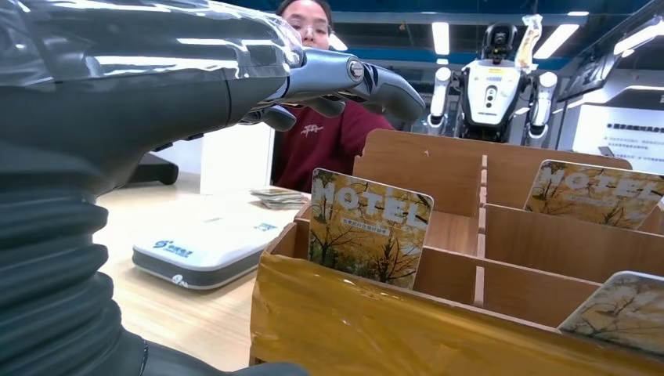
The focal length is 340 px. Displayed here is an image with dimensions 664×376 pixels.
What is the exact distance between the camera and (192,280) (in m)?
0.245

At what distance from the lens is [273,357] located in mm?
164

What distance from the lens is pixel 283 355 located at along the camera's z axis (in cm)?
16.2
